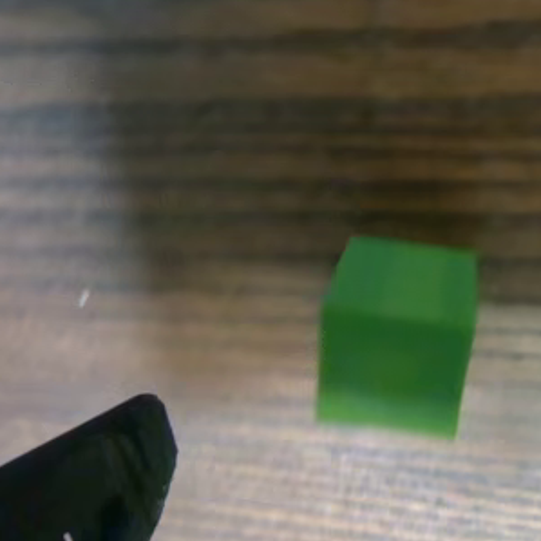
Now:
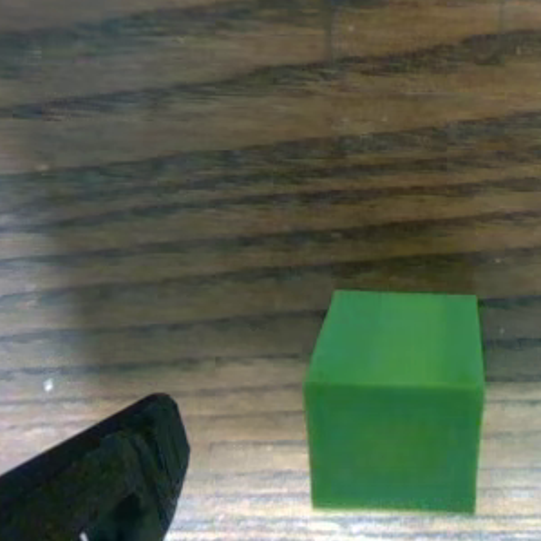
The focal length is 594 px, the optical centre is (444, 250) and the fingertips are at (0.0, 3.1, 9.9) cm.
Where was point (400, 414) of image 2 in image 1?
[402, 344]
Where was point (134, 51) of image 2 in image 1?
[199, 4]
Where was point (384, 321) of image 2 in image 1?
[392, 269]
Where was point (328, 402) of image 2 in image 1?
[340, 334]
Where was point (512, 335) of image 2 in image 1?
[504, 292]
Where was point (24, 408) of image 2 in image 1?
[58, 318]
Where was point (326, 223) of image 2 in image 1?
[349, 175]
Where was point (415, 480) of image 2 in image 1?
[404, 408]
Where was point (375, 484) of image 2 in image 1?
[371, 408]
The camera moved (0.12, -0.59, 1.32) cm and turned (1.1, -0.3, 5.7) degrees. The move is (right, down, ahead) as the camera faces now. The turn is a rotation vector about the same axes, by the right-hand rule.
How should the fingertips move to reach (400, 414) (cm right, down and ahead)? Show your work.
In image 1: (402, 344)
Lens distortion: small
Without the rotation = (402, 344) rotated by (-1.1, 0.3, -5.7) degrees = (415, 359)
Parallax in y = 359 - 414 = -55 px
Pixels from centre = 359 - 250 = 109 px
Depth = (focal length · move down - pixels from centre · move ahead) / parallax = (594 · (-0.59) - 109 · 1.32) / (-55) = (-350.46 - 143.88) / (-55) = -494.34 / (-55) = 9.0 cm
Right of the camera = (x - centre x) · depth / focal length = (400 - 444) · 9.0 / 594 = -0.7 cm
Down from the camera = (y - centre y) · depth / focal length = (414 - 250) · 9.0 / 594 = 2.5 cm
From the fingertips = (right, down, depth) - fingertips = (-0.7, 2.5, 9.0) - (0.0, 3.1, 9.9) = (-0.7, -0.6, -0.9) cm
Is that point where the fingertips would close? yes
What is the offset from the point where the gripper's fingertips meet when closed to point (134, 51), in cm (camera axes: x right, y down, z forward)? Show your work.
In image 1: (199, 4)
Lens distortion: small
Without the rotation = (199, 4) rotated by (-1.1, 0.3, -5.7) degrees = (182, 43)
Parallax in x = 182 - 134 = 48 px
Pixels from centre = 182 - 444 = -262 px
Depth = (focal length · move right - pixels from centre · move ahead) / parallax = (594 · 0.12 - (-262) · 1.32) / 48 = (71.28 - (-345.84)) / 48 = 417.12 / 48 = 8.7 cm
Right of the camera = (x - centre x) · depth / focal length = (134 - 444) · 8.7 / 594 = -4.5 cm
Down from the camera = (y - centre y) · depth / focal length = (51 - 250) · 8.7 / 594 = -2.9 cm
From the fingertips = (right, down, depth) - fingertips = (-4.5, -2.9, 8.7) - (0.0, 3.1, 9.9) = (-4.5, -6.0, -1.2) cm
Is that point where the fingertips would close? no
